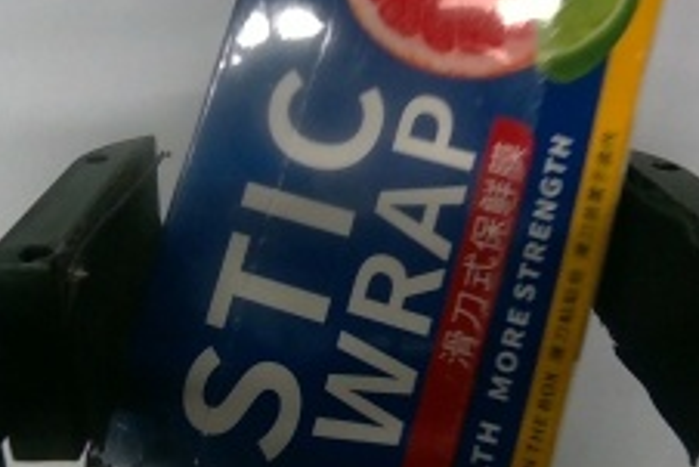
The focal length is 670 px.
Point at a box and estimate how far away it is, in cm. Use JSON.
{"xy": [391, 214], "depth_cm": 7.1}
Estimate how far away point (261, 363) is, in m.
0.070
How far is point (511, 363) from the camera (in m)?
0.069
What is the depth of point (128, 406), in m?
0.071
